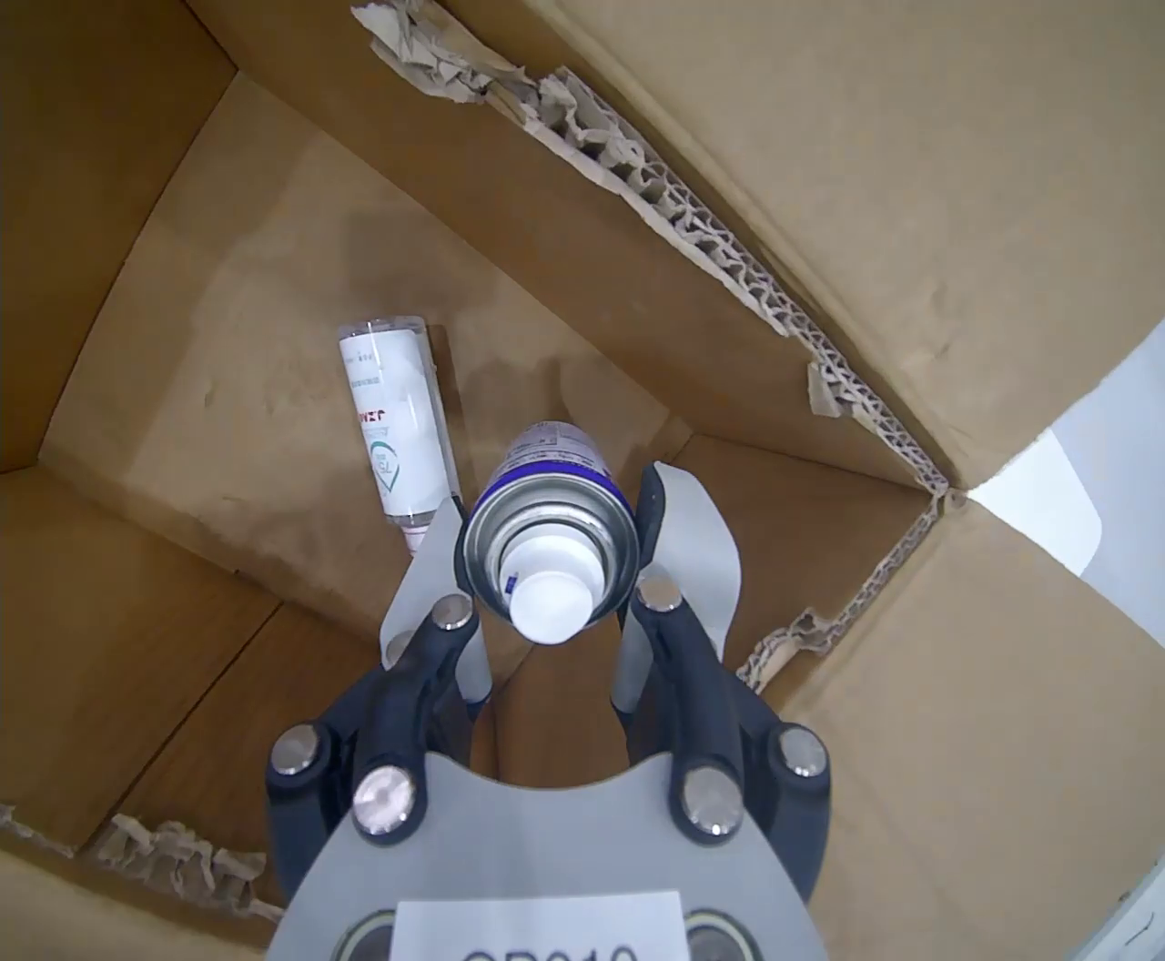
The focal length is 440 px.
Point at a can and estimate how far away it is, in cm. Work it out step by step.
Position in the image: (552, 545)
Endpoints: (469, 581), (618, 490)
Size in the image = √((618 − 469)² + (581 − 490)²) = 175 px
Actual size ≈ 3.8 cm
Depth = focal length × actual size / size in the image = 440 × 3.8 / 175 = 9.6 cm
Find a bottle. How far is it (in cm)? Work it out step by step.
Position in the image: (386, 355)
Endpoints: (365, 443), (445, 425)
Size in the image = √((445 − 365)² + (443 − 425)²) = 82 px
Actual size ≈ 3.7 cm
Depth = focal length × actual size / size in the image = 440 × 3.7 / 82 = 19.9 cm
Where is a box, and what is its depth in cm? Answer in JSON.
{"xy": [815, 258], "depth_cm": 9.2}
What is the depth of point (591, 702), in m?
0.201
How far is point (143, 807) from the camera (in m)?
0.131
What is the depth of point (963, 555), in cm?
12.4
